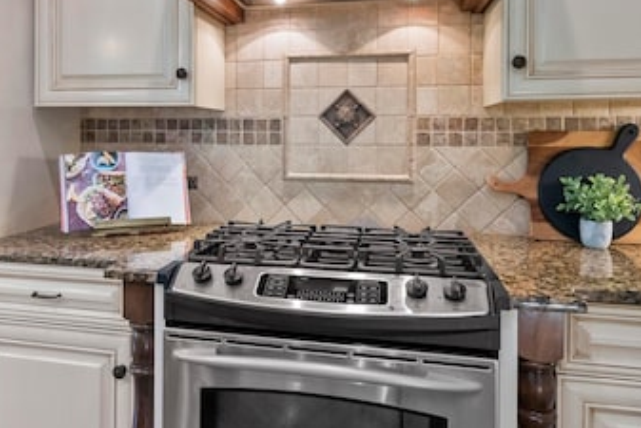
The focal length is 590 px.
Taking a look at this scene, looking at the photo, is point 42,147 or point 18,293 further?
point 42,147

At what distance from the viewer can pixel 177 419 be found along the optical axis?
5.15 feet

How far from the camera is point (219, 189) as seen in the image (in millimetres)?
2300

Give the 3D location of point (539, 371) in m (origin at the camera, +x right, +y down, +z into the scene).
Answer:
(0.49, 0.35, 1.46)

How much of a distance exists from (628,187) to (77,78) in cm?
188

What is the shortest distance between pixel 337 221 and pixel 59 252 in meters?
1.00

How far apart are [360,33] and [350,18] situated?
7 cm

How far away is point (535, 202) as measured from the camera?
2113 mm

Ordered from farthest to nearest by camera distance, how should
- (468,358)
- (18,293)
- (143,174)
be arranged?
1. (143,174)
2. (18,293)
3. (468,358)

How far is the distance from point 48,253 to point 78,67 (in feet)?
2.28

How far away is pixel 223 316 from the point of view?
1.49 meters

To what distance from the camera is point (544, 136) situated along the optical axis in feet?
6.86

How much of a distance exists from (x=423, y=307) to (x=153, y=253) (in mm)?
793

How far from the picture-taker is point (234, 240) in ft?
5.83

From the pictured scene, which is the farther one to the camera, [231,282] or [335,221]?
[335,221]

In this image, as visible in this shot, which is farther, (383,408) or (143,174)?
(143,174)

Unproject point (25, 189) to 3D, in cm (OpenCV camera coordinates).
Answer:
(-107, -9, 205)

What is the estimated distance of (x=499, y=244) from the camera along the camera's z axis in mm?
2016

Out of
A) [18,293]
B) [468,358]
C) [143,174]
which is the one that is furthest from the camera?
[143,174]

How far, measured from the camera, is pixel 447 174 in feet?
7.15

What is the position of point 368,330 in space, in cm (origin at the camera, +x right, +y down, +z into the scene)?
(10, 26, 141)

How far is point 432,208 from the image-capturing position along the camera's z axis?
2199mm

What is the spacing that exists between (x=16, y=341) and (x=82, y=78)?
890 mm
